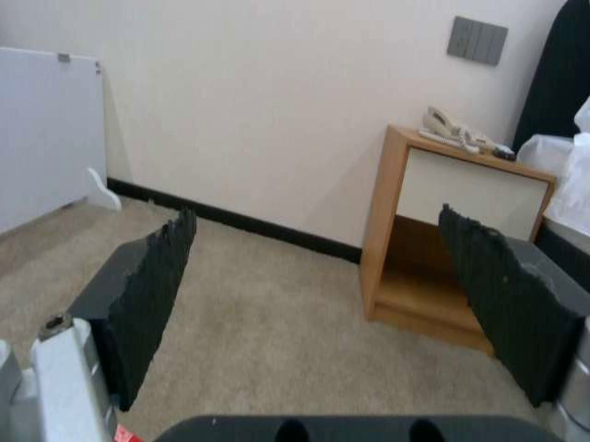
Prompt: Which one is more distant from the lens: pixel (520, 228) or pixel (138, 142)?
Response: pixel (138, 142)

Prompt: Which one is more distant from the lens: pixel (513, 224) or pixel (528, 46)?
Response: pixel (528, 46)

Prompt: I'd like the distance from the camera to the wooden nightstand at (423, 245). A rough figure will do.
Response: around 1.12m

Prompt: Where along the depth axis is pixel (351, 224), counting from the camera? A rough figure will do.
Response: around 1.20m

